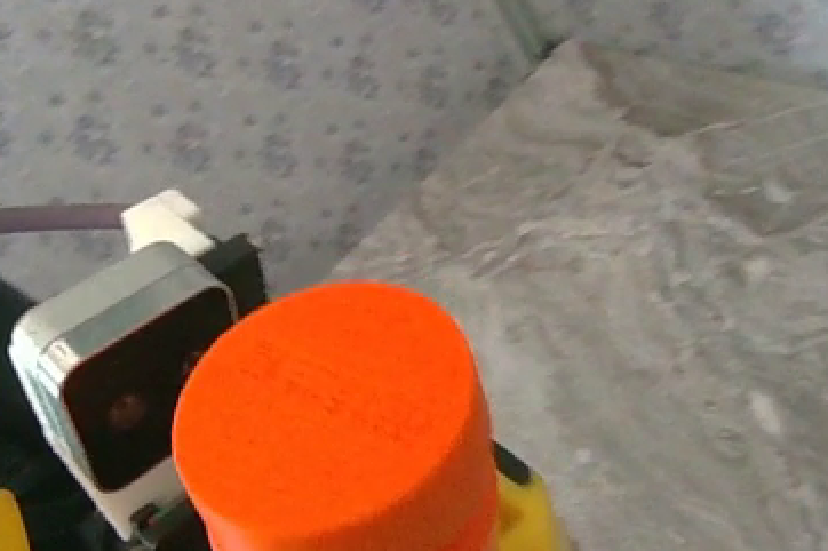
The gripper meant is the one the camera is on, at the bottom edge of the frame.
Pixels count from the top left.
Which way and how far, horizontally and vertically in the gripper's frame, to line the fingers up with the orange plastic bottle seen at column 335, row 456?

left 1.5 centimeters, then down 2.2 centimeters

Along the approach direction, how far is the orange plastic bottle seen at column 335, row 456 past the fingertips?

3.5 centimeters

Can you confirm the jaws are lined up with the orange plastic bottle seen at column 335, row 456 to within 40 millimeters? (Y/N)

Y

